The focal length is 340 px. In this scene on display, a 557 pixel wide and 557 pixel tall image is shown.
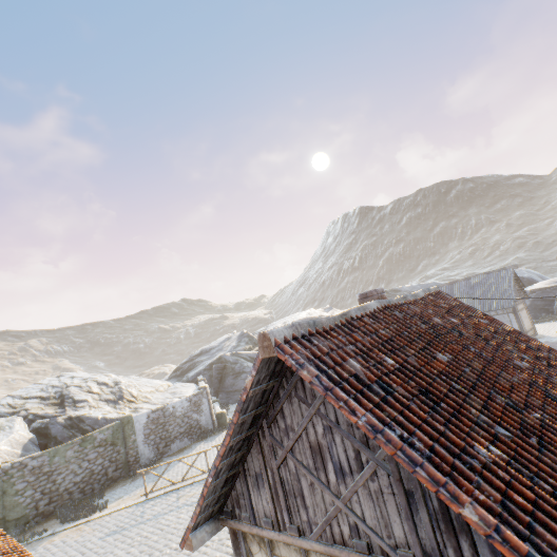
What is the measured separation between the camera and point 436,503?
12.5 feet

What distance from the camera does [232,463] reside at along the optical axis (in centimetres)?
551

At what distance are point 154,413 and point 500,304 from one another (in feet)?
90.6

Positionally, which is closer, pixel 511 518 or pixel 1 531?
pixel 511 518

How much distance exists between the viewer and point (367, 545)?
4341 millimetres

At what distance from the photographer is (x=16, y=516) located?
622 inches

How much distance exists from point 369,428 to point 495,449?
5.12ft

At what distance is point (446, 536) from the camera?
3.77 m

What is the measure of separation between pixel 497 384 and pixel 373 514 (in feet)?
9.30

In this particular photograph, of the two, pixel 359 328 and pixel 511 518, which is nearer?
pixel 511 518

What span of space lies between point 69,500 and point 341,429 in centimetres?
1957

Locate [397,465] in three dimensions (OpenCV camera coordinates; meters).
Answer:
(1.38, 2.18, 4.05)

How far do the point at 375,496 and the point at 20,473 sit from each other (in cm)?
1925

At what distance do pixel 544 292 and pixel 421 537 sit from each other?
4286 cm

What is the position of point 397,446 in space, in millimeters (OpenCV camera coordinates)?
(1151, 1636, 3380)

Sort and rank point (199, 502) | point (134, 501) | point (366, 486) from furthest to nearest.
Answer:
point (134, 501) > point (199, 502) > point (366, 486)

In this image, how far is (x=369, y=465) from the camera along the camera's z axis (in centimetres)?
426

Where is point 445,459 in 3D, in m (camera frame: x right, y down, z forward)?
(1.66, 1.80, 3.47)

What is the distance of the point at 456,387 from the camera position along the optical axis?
492 centimetres

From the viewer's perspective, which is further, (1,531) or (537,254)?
(537,254)

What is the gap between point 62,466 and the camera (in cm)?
1756

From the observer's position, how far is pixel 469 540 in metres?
3.63

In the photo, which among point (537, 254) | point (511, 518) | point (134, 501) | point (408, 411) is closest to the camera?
point (511, 518)
